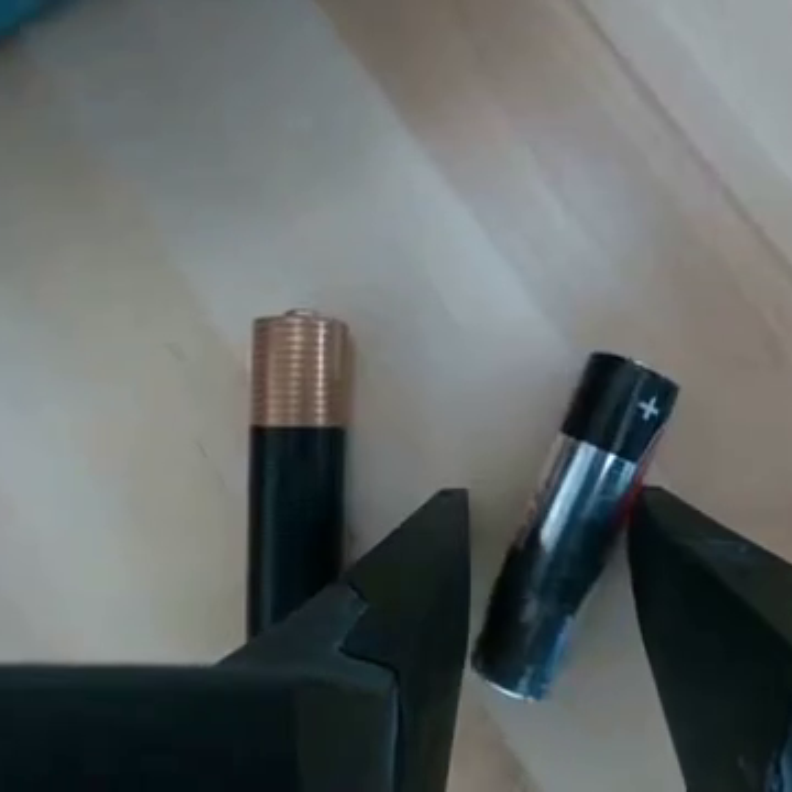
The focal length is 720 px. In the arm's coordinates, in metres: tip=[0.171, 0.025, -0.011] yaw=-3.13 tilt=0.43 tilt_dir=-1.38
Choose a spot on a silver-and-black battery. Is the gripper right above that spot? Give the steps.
Silver-and-black battery: at (586, 449)
Spot straight below the gripper: (544, 524)
Error right in the picture ≈ 0.006 m
Error up in the picture ≈ 0.012 m
Picture right, in the arm's axes = (cos(yaw), sin(yaw)) = (cos(-3.13), sin(-3.13)) = (-1.000, -0.012)
Picture up, in the arm's axes = (-sin(yaw), cos(yaw)) = (0.012, -1.000)
Move = error right × picture right + error up × picture up = 0.006 × (-1.000, -0.012) + 0.012 × (0.012, -1.000) = (-0.006, -0.012) m
Target = tip + move = (0.171, 0.025) + (-0.006, -0.012) = (0.165, 0.013) m
Length of the move = √((-0.006)² + (-0.012)²) = 0.013 m
Lined up (within 0.02 m)? 0.013 < 0.02, so yes
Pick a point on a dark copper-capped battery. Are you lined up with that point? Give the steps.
Dark copper-capped battery: at (300, 476)
Spot straight below the gripper: (544, 524)
Error right in the picture ≈ -0.034 m
Error up in the picture ≈ 0.008 m
Picture right, in the arm's axes = (cos(yaw), sin(yaw)) = (cos(-3.13), sin(-3.13)) = (-1.000, -0.012)
Picture up, in the arm's axes = (-sin(yaw), cos(yaw)) = (0.012, -1.000)
Move = error right × picture right + error up × picture up = -0.034 × (-1.000, -0.012) + 0.008 × (0.012, -1.000) = (0.034, -0.008) m
Target = tip + move = (0.171, 0.025) + (0.034, -0.008) = (0.205, 0.017) m
Length of the move = √(0.034² + (-0.008)²) = 0.035 m
Lined up (within 0.02 m)? 0.035 ≥ 0.02, so no
